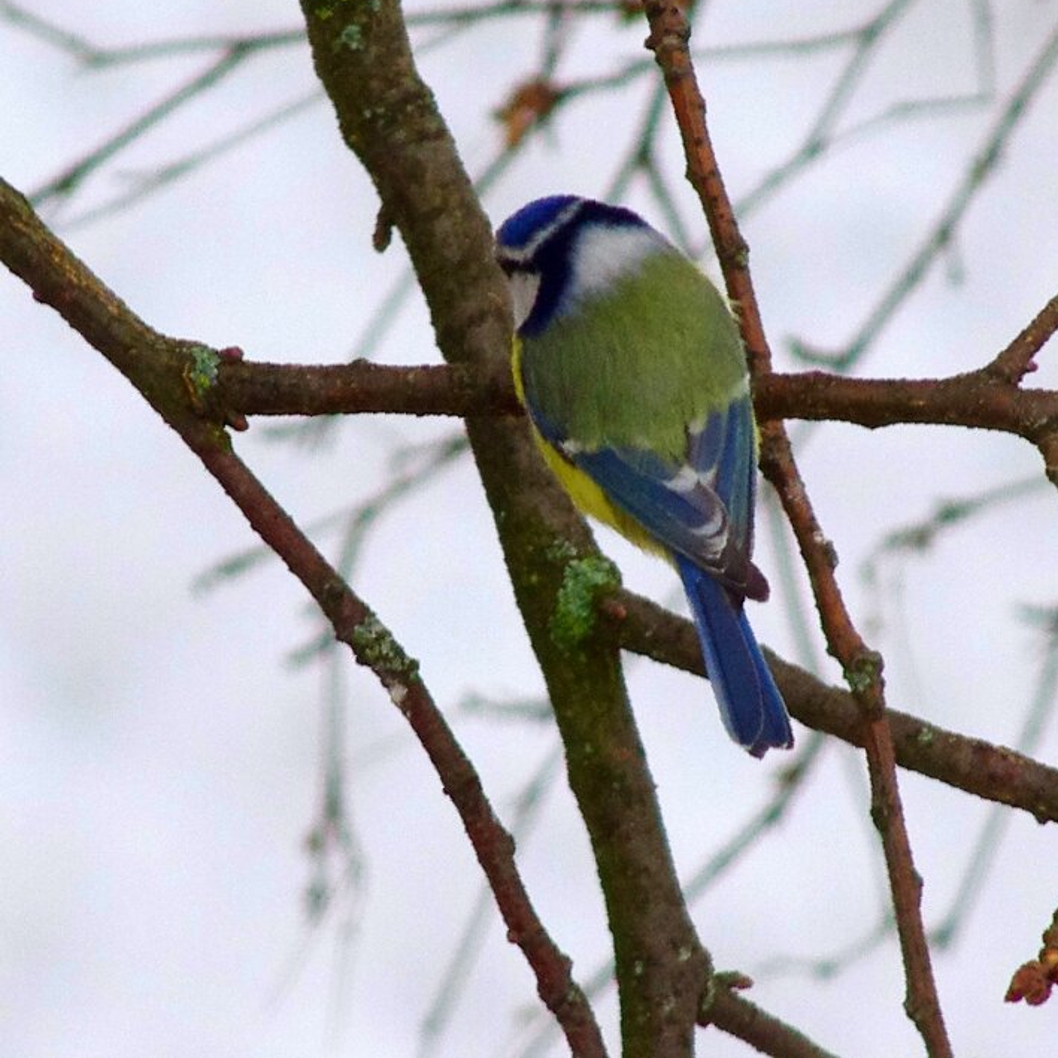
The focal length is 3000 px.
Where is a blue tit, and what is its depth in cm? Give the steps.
Location: (648, 420)
Edge pixels: (554, 196), (778, 742)
Span in the image = √((778 − 554)² + (742 − 196)²) = 590 px
True span ≈ 11.7 cm
Depth = focal length × true span / span in the image = 3000 × 11.7 / 590 = 59.5 cm
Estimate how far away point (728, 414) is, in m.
0.582
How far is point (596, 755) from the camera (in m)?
0.517
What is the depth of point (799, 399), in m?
0.458
